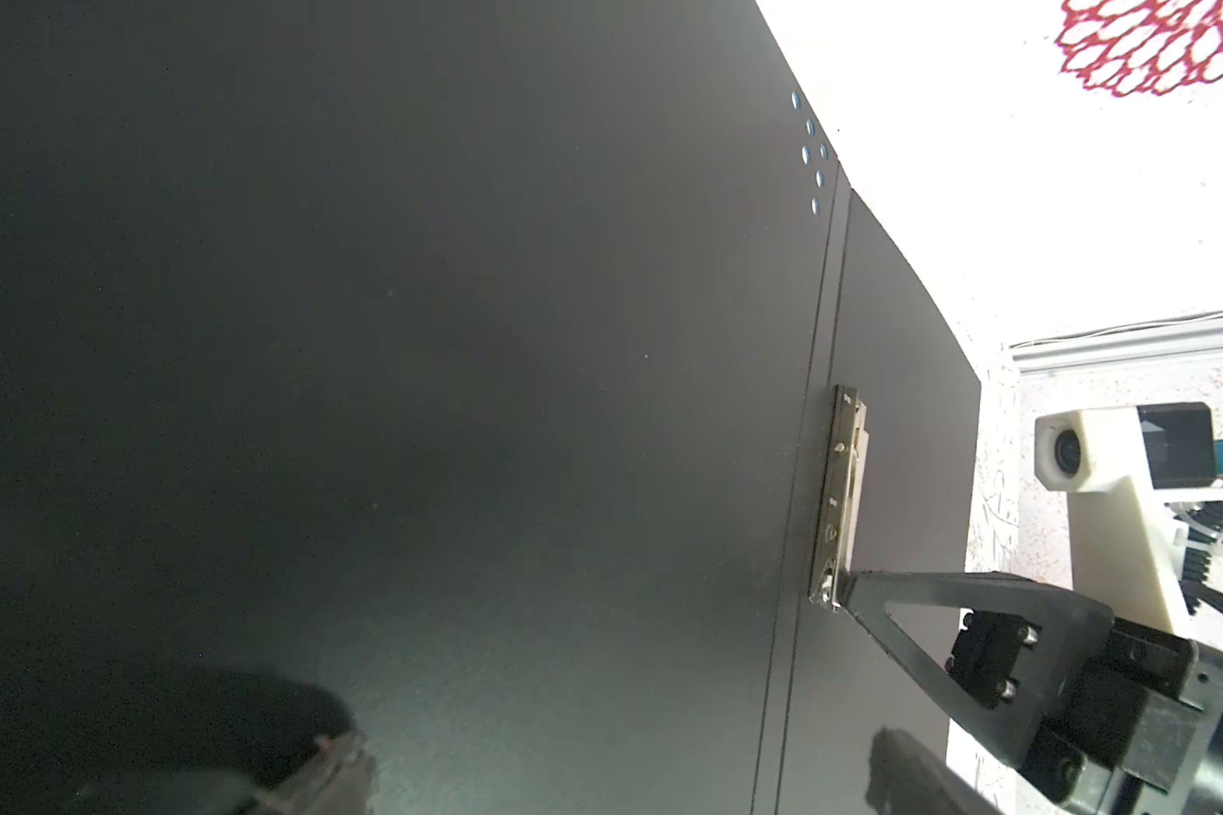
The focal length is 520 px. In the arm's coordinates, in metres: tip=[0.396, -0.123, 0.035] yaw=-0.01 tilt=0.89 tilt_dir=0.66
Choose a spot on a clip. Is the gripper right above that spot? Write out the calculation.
Clip: pixel (839, 485)
Where the gripper would land: (513, 703)
Offset right in the image ≈ 0.176 m
Offset up in the image ≈ 0.046 m
Image right, in the arm's axes = (cos(yaw), sin(yaw)) = (cos(-0.01), sin(-0.01)) = (1.000, -0.010)
Image up, in the arm's axes = (-sin(yaw), cos(yaw)) = (0.010, 1.000)
Move = offset right × image right + offset up × image up = 0.176 × (1.000, -0.010) + 0.046 × (0.010, 1.000) = (0.176, 0.044) m
New position = tip + move = (0.396, -0.123) + (0.176, 0.044) = (0.572, -0.079) m
Length of the move = √(0.176² + 0.044²) = 0.181 m
Lined up (within 0.02 m)? 0.181 ≥ 0.02, so no
